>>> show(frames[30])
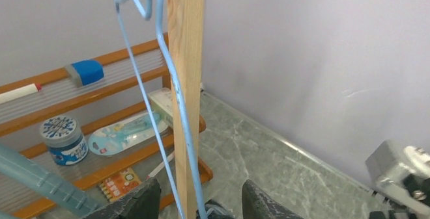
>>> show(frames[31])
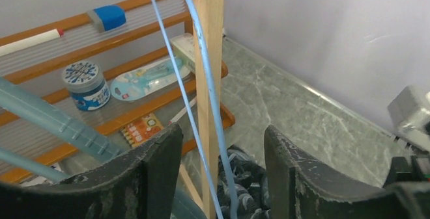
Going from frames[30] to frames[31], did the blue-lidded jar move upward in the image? Yes.
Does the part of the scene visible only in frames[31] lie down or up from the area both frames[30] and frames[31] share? Down.
